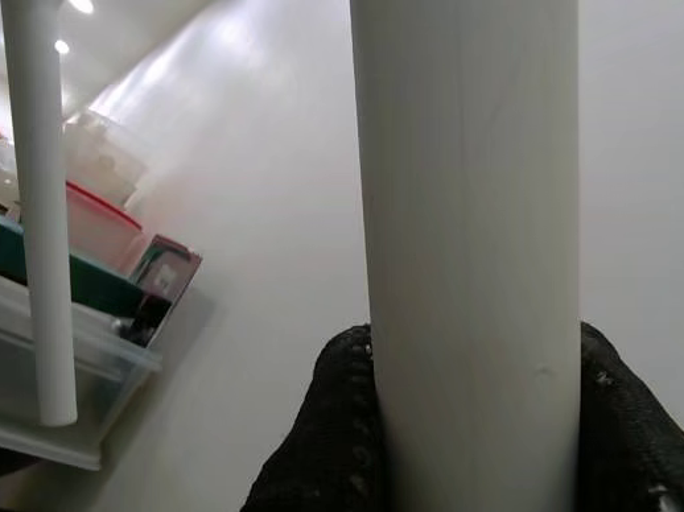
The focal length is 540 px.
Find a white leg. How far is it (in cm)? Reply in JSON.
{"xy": [469, 264], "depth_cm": 6.1}
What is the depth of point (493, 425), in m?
0.064
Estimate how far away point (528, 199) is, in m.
0.062
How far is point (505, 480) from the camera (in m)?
0.065
